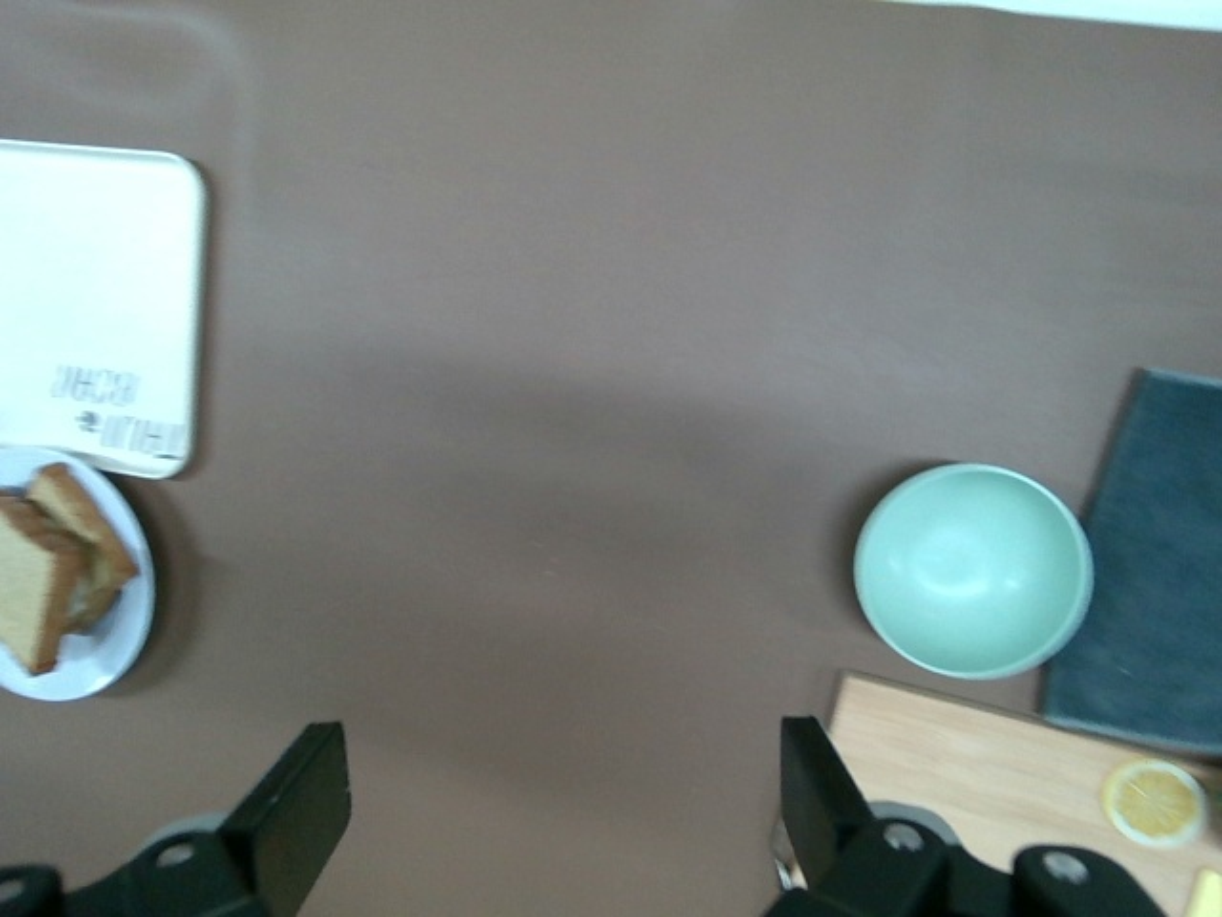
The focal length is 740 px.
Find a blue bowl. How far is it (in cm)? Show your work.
Position in the image: (974, 568)
Edge pixels: (973, 465), (973, 677)
Apparent size = 677 - 465 = 212 px
Actual size ≈ 13.4 cm
Depth = focal length · actual size / apparent size = 740 · 13.4 / 212 = 46.8 cm
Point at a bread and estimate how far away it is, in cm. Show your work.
Position in the image: (44, 564)
Edge pixels: (43, 518), (43, 671)
Apparent size = 671 - 518 = 153 px
Actual size ≈ 12.0 cm
Depth = focal length · actual size / apparent size = 740 · 12.0 / 153 = 58.0 cm
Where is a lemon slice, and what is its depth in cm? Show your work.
Position in the image: (1156, 803)
Edge pixels: (1136, 841), (1174, 764)
Apparent size = √((1174 - 1136)² + (841 - 764)²) = 86 px
Actual size ≈ 5.8 cm
Depth = focal length · actual size / apparent size = 740 · 5.8 / 86 = 49.9 cm
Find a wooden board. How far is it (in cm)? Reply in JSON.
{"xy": [1016, 782], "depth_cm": 49.7}
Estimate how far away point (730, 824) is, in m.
0.552
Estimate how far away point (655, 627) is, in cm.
55.1
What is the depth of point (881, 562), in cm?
48.9
